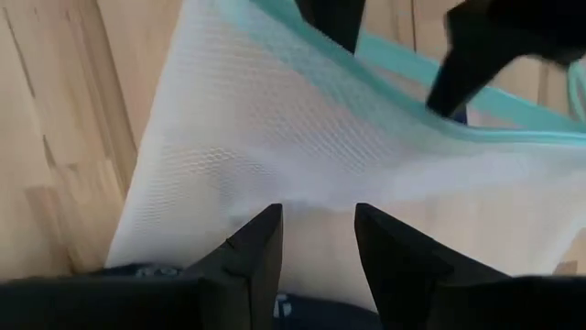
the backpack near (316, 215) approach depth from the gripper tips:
4.1 inches
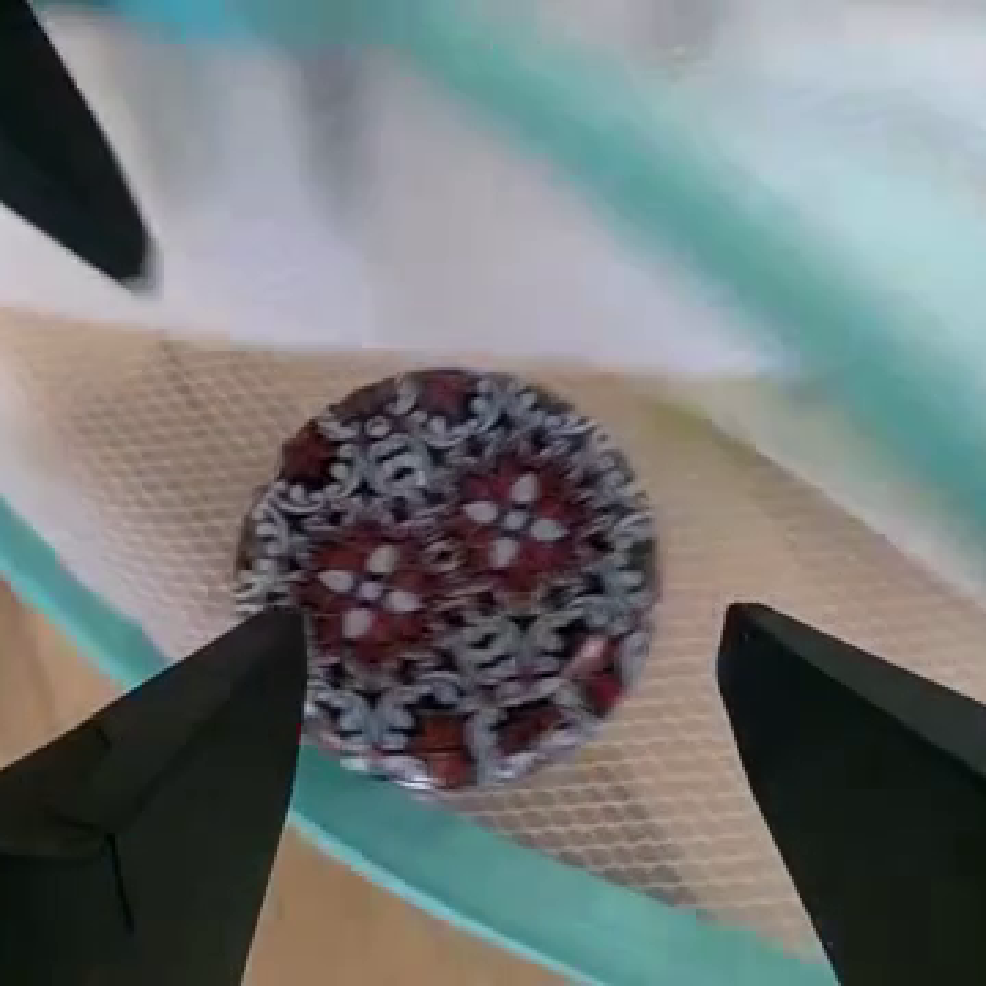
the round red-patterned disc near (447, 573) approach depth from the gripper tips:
0.7 inches
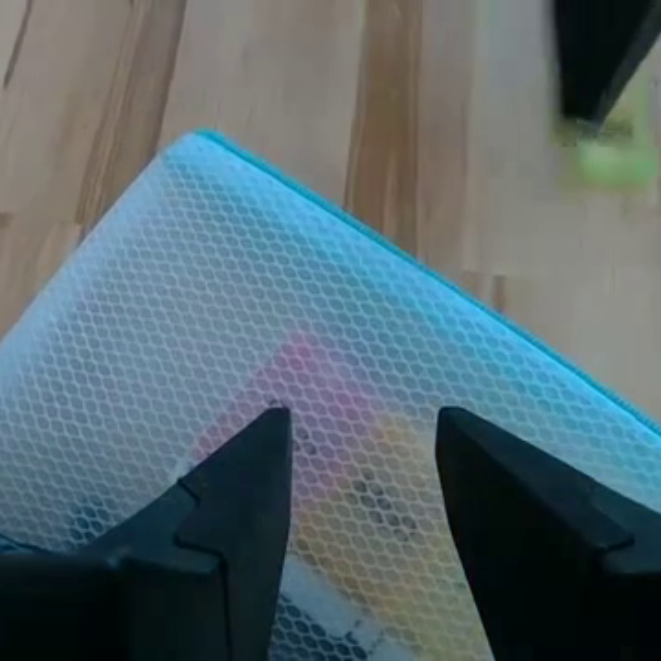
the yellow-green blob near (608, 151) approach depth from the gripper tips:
5.6 inches
